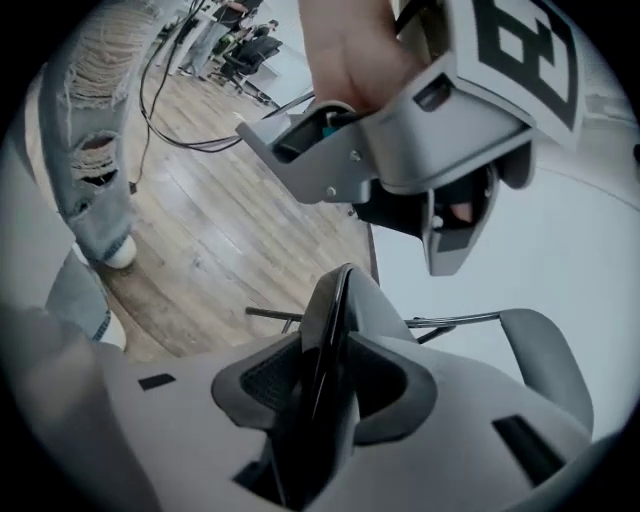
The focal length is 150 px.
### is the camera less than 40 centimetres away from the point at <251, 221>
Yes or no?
No.

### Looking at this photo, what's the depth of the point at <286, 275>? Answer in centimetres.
65.6 centimetres.

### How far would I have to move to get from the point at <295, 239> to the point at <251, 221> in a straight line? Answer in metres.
0.253 metres.

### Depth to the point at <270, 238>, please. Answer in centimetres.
68.6 centimetres.

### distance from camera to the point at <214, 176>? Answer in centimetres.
58.4 centimetres.

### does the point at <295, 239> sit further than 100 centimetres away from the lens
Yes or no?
No.

